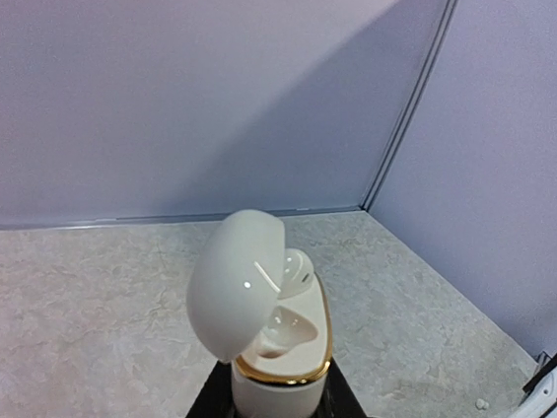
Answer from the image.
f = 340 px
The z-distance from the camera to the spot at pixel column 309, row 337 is 6.9 centimetres.
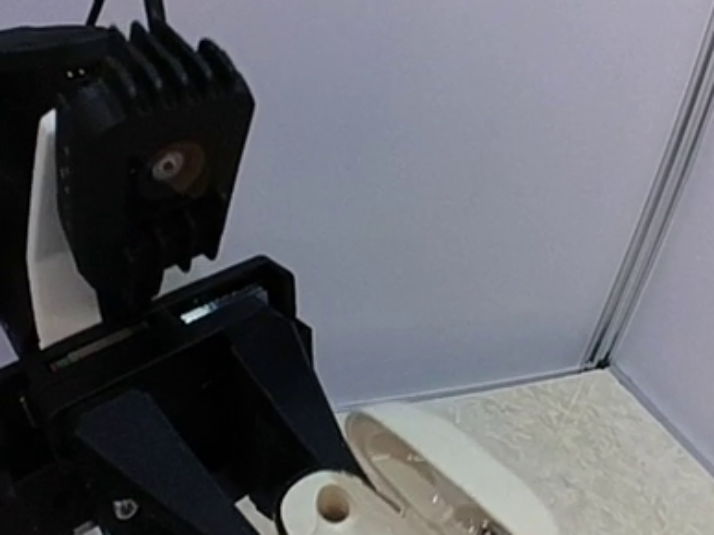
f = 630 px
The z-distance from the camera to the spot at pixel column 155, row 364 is 15.1 centimetres.
